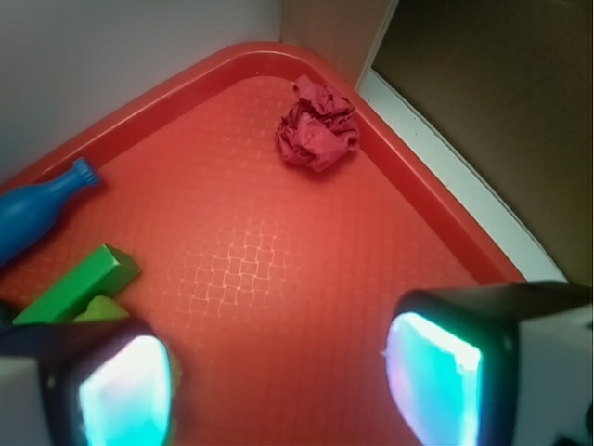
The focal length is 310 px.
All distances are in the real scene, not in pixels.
* **d(point (442, 149), point (220, 188)):** 161 millimetres.
* **can see the red paper:** Yep.
